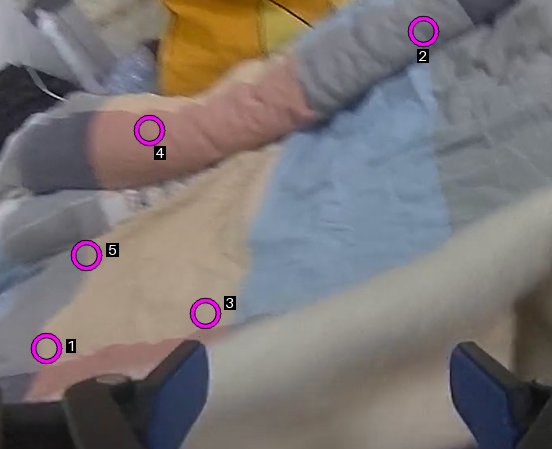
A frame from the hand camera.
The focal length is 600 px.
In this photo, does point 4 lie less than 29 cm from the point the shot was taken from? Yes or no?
no
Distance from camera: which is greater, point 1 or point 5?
point 5
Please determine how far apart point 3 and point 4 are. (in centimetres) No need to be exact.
26 cm
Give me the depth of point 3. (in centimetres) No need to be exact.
47 cm
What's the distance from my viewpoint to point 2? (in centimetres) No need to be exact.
54 cm
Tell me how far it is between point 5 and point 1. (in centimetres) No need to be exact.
13 cm
